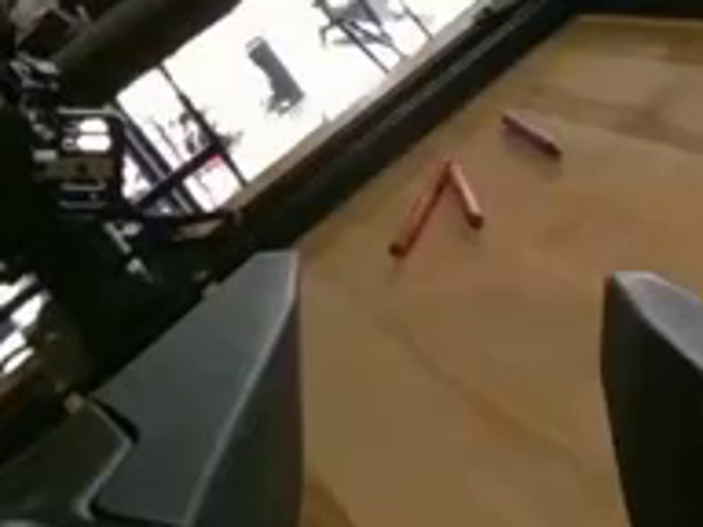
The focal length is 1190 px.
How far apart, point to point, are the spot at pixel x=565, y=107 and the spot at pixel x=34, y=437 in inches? 15.2 inches
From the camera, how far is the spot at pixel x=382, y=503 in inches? 18.6 inches
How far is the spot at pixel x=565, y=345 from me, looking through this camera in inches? 19.0 inches
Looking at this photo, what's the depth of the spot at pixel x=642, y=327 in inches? 3.8 inches
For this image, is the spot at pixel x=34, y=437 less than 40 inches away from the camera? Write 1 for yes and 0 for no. 1
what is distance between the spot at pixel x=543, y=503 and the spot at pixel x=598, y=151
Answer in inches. 9.6 inches
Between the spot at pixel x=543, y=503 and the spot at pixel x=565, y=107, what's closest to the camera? the spot at pixel x=543, y=503
